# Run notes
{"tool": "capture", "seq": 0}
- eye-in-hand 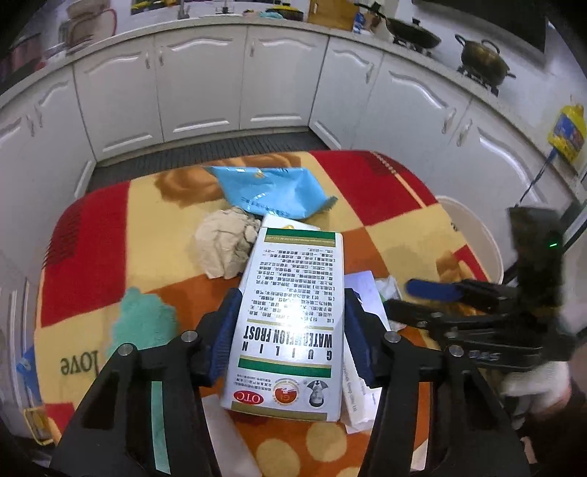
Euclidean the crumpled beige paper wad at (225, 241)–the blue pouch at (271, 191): 61 millimeters
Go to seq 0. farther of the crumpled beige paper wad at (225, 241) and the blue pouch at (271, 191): the blue pouch
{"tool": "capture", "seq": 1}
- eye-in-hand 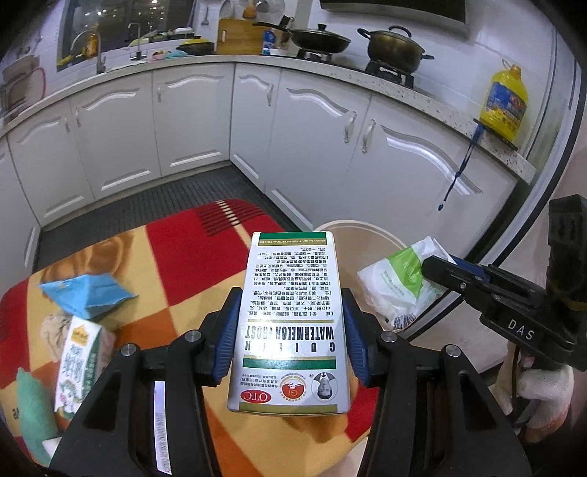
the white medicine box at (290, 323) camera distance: 98 millimeters
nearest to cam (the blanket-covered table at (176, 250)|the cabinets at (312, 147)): the blanket-covered table
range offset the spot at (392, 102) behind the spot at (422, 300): 325 millimeters
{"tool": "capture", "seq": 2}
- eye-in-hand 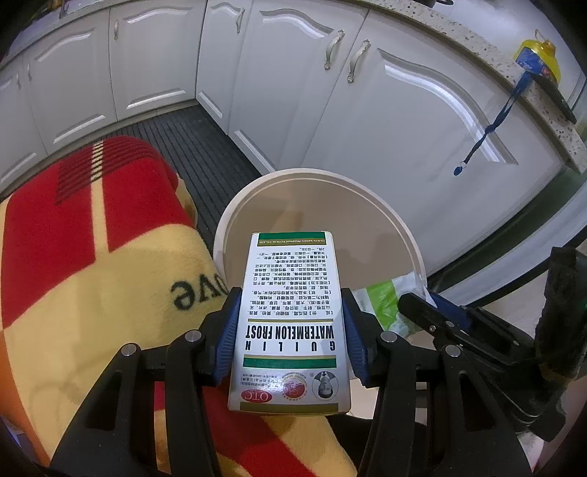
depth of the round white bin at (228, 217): 231 millimeters
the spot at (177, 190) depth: 270 millimeters
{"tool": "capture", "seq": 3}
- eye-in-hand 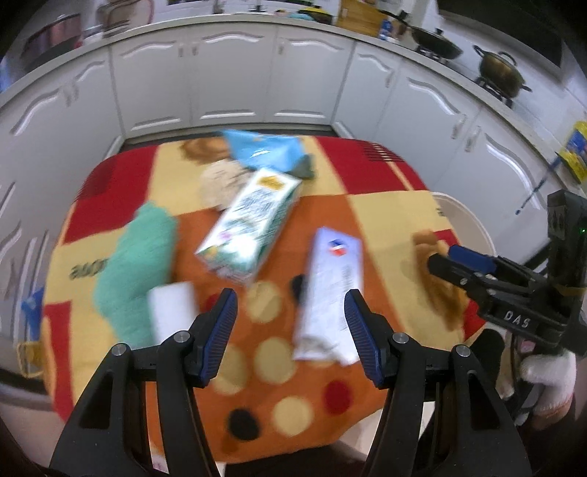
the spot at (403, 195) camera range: 319 millimeters
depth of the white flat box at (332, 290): 187 millimeters
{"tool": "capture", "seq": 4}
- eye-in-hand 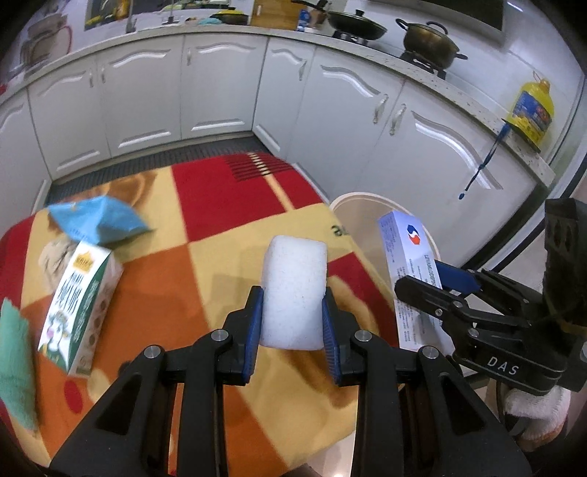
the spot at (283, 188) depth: 312 millimeters
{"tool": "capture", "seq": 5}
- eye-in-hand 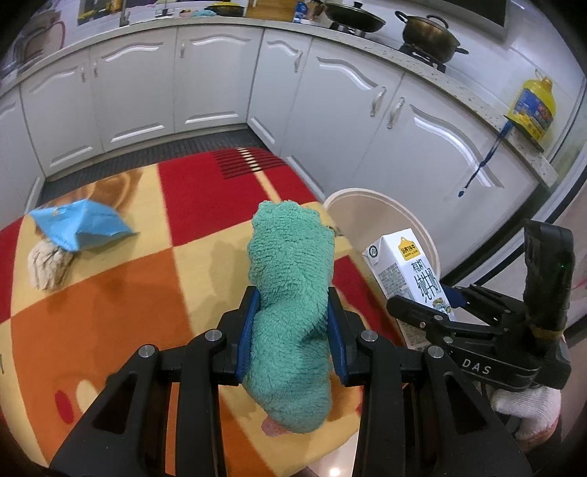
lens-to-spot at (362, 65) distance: 528 millimeters
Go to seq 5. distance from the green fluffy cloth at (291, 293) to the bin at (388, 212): 447 millimeters
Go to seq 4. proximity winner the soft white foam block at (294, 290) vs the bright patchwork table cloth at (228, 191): the soft white foam block
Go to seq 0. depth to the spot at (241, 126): 1214 millimeters
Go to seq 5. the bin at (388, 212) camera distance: 481 millimeters
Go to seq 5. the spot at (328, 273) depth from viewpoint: 119 millimeters
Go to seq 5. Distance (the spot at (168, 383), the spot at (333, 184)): 855 millimeters
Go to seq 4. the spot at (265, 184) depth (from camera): 310 millimeters
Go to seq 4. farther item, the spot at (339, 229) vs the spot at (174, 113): the spot at (174, 113)
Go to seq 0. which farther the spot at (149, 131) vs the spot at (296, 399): the spot at (149, 131)
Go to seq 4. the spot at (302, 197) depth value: 308 millimeters
